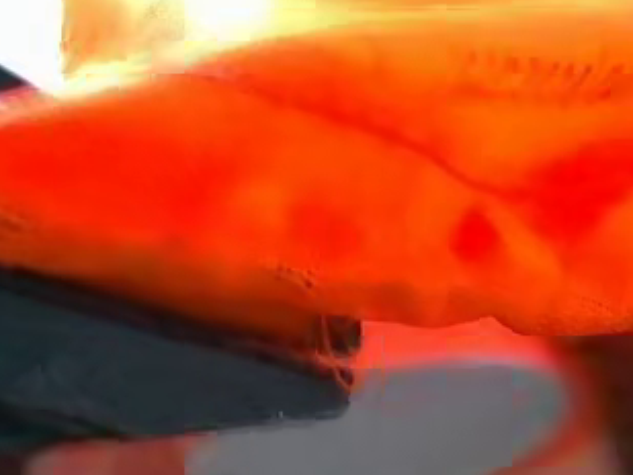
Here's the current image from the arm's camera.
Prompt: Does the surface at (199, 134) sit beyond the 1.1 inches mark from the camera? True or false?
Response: True.

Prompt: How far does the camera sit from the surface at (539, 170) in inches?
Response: 2.5

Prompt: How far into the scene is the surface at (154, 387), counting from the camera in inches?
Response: 2.1

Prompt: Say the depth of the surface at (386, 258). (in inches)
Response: 2.3

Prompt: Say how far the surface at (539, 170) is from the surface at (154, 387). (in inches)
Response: 1.3

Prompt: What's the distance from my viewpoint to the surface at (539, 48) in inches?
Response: 2.3

